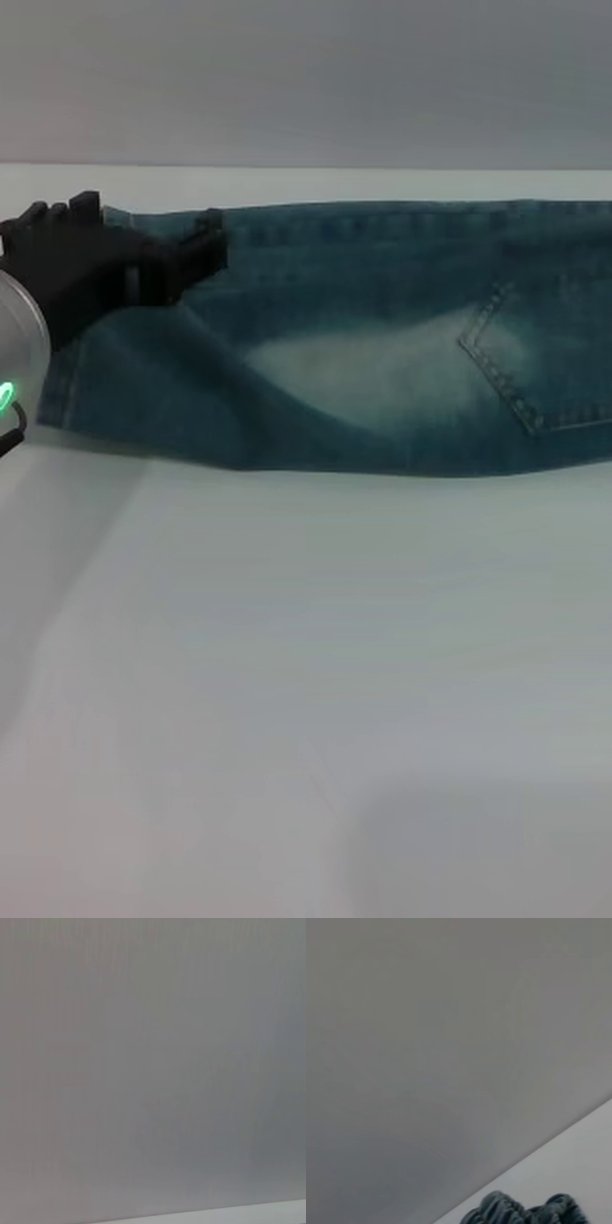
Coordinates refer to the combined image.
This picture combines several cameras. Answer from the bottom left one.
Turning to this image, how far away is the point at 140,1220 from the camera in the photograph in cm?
38.8

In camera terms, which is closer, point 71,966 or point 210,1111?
point 71,966

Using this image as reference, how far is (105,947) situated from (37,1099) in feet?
0.393

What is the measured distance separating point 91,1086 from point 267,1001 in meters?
0.152

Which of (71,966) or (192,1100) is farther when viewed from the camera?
(192,1100)

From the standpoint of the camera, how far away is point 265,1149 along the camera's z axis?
399mm

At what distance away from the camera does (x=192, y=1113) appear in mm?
359

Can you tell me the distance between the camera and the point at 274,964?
32.0 centimetres

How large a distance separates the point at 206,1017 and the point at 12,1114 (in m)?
0.161

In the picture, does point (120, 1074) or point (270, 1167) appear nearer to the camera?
point (120, 1074)

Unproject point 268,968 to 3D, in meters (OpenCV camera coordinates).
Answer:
(0.087, -0.077, 0.320)

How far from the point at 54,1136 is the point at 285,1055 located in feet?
0.656

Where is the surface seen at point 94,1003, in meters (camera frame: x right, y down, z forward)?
(-0.040, -0.046, 0.298)

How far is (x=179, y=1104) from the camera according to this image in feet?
1.156

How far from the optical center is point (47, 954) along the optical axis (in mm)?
277

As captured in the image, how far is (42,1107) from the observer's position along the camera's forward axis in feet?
1.055

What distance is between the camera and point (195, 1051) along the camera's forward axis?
33.5 centimetres
